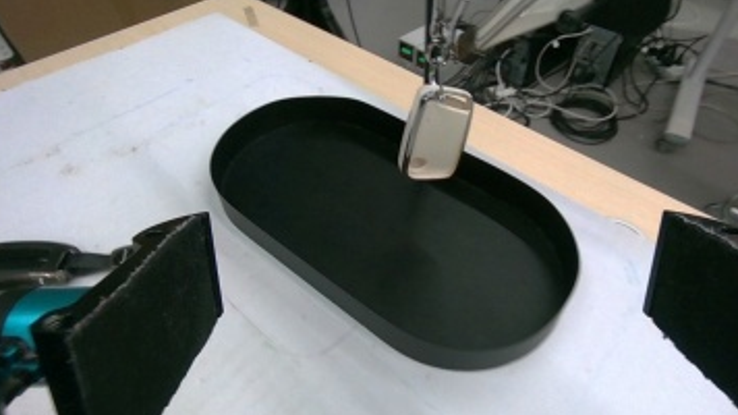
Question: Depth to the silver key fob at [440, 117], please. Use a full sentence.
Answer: The image puts the silver key fob at [440, 117] at a depth of 10.6 in.

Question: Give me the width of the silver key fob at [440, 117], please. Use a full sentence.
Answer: From the image, the width of the silver key fob at [440, 117] is estimated at 1.5 in.

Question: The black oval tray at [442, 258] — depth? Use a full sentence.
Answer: The z-distance from the camera to the black oval tray at [442, 258] is 12.7 in.

